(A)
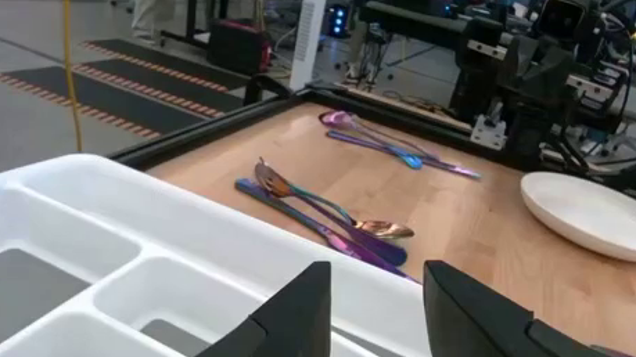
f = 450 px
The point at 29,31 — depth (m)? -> 4.00 m
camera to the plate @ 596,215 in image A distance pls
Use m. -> 0.56 m
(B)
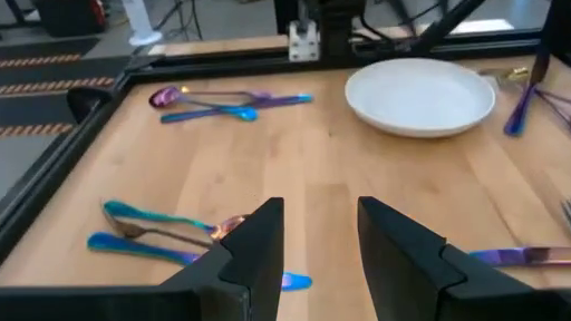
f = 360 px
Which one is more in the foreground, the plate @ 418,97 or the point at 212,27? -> The plate @ 418,97
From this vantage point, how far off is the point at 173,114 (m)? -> 0.55 m
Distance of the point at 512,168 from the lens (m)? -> 0.39 m
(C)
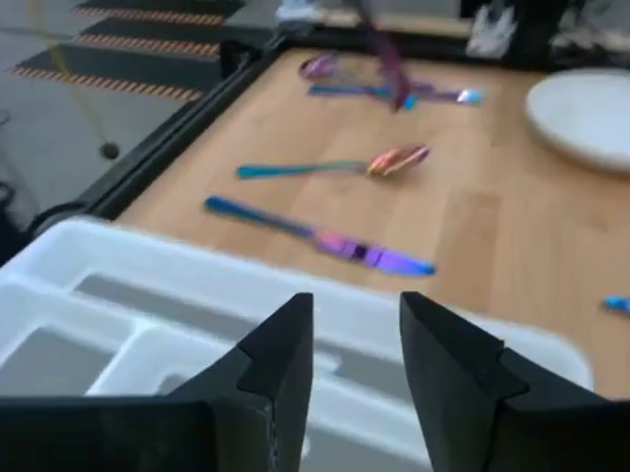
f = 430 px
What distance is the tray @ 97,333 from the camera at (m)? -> 0.30 m
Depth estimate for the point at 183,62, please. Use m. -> 2.75 m
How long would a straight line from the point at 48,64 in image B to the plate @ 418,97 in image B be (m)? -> 3.40 m
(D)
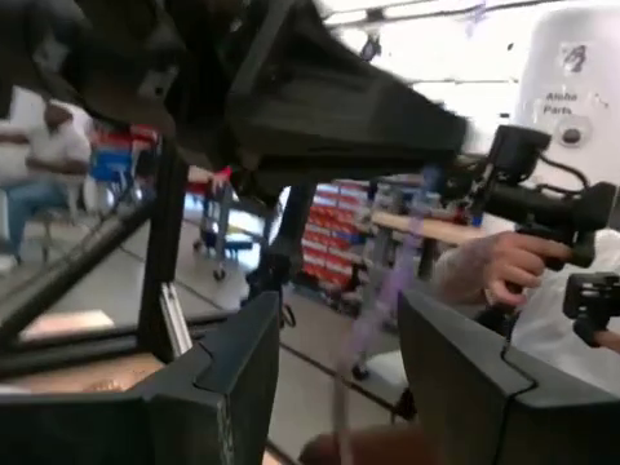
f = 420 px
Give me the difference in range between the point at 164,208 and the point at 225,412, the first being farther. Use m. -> 0.52 m
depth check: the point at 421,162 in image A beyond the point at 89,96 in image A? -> No
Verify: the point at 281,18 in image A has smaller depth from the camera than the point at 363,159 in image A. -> No
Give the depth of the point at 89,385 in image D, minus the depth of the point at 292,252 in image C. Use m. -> 0.13 m
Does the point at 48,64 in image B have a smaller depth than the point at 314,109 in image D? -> No
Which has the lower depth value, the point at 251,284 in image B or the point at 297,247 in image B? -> The point at 251,284 in image B
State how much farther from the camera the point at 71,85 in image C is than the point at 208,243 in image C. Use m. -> 2.22 m
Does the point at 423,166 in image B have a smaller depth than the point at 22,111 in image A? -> Yes
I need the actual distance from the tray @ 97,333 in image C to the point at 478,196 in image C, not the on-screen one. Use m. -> 0.35 m
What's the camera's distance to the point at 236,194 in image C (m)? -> 0.43 m
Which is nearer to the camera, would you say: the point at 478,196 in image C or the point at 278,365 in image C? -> The point at 278,365 in image C
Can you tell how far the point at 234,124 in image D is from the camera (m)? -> 0.14 m
